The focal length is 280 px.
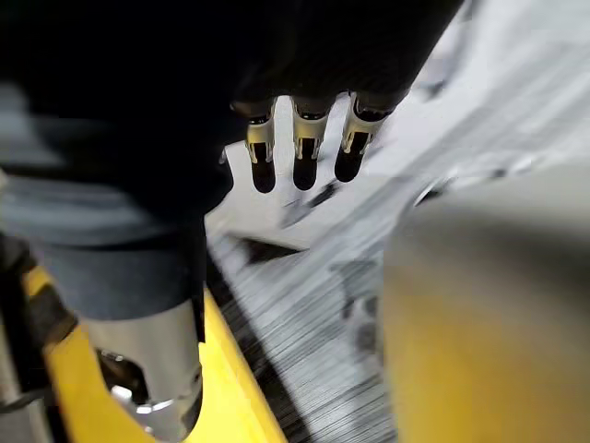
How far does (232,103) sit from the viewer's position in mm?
50

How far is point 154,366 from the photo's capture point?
0.072 m

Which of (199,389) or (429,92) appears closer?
(199,389)

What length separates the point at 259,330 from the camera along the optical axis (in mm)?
641

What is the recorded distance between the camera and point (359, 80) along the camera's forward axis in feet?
0.216

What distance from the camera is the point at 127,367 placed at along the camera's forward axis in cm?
7.0

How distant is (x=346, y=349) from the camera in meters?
0.556

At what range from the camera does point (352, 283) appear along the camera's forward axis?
556 millimetres

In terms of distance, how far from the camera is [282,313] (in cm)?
61.9

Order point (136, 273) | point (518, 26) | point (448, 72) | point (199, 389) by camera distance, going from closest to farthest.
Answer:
point (136, 273)
point (199, 389)
point (448, 72)
point (518, 26)

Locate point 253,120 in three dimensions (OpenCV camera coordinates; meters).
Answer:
(-0.013, -0.045, 0.110)

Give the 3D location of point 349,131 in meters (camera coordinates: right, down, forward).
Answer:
(0.029, -0.047, 0.128)

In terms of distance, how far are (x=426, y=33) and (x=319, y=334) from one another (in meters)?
0.581

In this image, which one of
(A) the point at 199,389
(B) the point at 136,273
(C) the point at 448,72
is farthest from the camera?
(C) the point at 448,72

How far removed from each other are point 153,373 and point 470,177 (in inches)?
21.69

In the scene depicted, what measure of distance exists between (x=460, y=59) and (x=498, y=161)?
0.646ft

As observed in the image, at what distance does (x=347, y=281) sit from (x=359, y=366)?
16.4 centimetres

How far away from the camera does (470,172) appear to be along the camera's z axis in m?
0.477

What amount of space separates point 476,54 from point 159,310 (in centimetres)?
49.0

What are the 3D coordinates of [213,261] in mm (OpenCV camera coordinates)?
(-188, 70, 711)

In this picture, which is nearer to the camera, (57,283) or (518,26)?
(57,283)

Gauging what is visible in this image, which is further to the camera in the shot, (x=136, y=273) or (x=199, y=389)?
(x=199, y=389)

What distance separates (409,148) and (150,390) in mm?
520
